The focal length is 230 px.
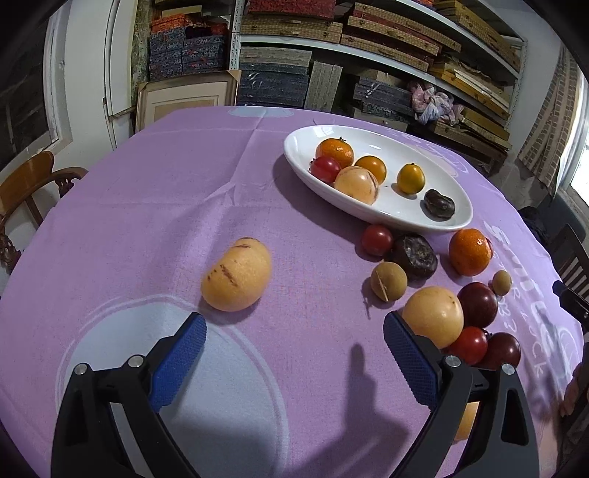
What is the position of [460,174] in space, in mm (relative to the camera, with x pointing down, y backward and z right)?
(-190, -432, 412)

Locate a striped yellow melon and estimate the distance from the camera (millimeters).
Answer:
[236, 274], 118 millimeters

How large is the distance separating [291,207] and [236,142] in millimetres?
195

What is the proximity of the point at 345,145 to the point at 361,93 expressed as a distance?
1.142 metres

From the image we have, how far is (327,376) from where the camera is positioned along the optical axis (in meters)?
0.117

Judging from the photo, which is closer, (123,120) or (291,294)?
(291,294)

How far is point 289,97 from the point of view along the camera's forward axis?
1087 millimetres

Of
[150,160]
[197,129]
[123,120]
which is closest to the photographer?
[150,160]

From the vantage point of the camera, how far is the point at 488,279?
19.0 centimetres

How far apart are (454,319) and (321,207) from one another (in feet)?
0.531

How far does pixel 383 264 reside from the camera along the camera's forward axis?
15.3 centimetres

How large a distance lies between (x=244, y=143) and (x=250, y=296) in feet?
0.941

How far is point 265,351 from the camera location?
124 millimetres

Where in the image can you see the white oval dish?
(383, 209)

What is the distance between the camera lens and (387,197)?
24.6 centimetres

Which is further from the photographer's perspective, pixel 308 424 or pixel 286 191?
pixel 286 191

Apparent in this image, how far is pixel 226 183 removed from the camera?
0.785 feet

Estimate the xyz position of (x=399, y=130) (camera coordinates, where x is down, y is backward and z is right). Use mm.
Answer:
(-738, -1149, 637)

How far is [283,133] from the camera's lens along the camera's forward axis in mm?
377
